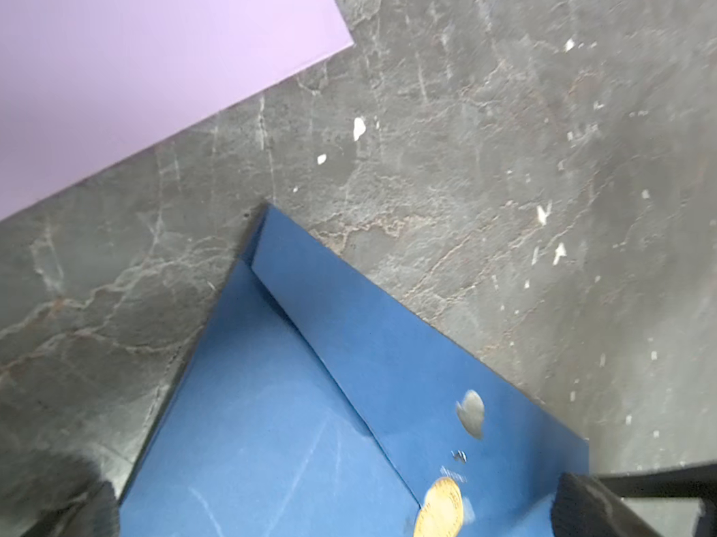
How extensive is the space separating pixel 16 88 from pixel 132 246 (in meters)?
0.033

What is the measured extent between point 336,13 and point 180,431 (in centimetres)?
10.7

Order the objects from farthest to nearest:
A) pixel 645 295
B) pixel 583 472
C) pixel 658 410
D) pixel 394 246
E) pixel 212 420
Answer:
pixel 658 410 → pixel 645 295 → pixel 583 472 → pixel 394 246 → pixel 212 420

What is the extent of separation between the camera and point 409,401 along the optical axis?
15.5cm

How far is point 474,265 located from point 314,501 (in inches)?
3.77

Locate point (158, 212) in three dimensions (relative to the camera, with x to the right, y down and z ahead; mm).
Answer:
(-44, -12, 97)

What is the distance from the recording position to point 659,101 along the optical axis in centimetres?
29.2

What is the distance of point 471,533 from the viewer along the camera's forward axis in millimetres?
185

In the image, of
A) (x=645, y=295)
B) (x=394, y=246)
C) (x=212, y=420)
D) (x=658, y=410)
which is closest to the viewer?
(x=212, y=420)

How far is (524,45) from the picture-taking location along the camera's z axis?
187mm

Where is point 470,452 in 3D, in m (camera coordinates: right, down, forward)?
(0.042, 0.066, 0.181)

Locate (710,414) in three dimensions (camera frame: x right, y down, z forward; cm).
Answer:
(31.3, 12.2, 43.0)

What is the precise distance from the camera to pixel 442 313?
16.6 cm

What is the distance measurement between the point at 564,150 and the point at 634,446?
0.200 m

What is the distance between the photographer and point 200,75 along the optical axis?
3.95 inches

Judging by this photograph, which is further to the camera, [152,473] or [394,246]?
[394,246]

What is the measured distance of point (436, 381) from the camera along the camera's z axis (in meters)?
0.164

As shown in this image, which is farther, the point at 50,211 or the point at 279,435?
the point at 279,435

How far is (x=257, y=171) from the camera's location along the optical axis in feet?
0.368

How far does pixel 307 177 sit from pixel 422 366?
0.073 meters

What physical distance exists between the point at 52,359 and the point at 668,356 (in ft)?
1.249

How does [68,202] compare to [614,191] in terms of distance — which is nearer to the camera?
[68,202]

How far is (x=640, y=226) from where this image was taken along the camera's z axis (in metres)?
0.285
